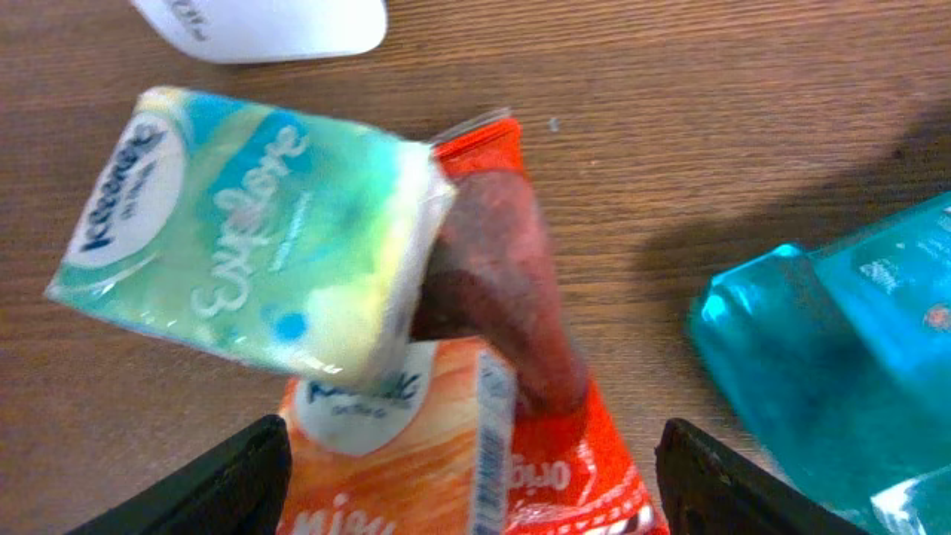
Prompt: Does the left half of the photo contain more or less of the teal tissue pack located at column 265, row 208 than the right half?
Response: more

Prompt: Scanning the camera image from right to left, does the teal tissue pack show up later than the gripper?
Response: yes

